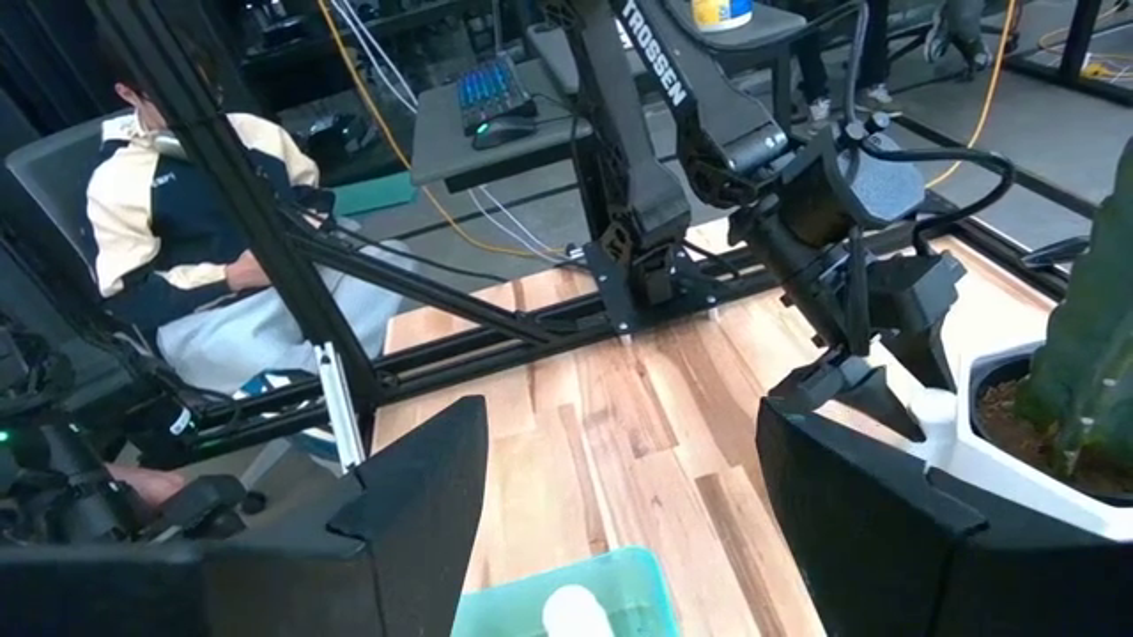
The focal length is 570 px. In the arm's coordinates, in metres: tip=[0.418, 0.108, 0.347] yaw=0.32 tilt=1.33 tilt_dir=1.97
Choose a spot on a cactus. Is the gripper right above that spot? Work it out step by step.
Cactus: pixel (1075, 390)
Going straight down, the gripper lands: below the image
Gap right in the image ≈ 0.208 m
Gap up in the image ≈ 0.147 m
Image right, in the arm's axes = (cos(yaw), sin(yaw)) = (cos(0.32), sin(0.32)) = (0.949, 0.315)
Image up, in the arm's axes = (-sin(yaw), cos(yaw)) = (-0.315, 0.949)
Move = gap right · image right + gap up · image up = 0.208 · (0.949, 0.315) + 0.147 · (-0.315, 0.949) = (0.151, 0.205) m
Target = tip + move = (0.418, 0.108) + (0.151, 0.205) = (0.569, 0.313) m
Length of the move = √(0.151² + 0.205²) = 0.255 m
Lined up (within 0.02 m)? 0.255 ≥ 0.02, so no
